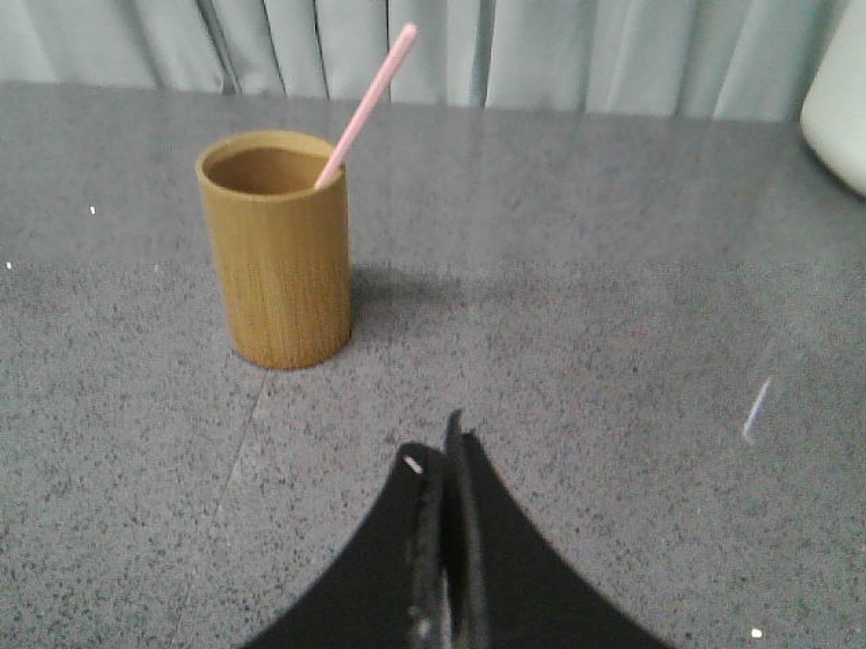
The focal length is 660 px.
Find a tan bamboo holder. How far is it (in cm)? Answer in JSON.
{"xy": [278, 249], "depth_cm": 36.6}
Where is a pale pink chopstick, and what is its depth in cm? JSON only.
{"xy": [367, 103], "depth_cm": 33.9}
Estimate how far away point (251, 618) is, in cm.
30.9
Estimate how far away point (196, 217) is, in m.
0.563
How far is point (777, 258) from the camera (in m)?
0.543
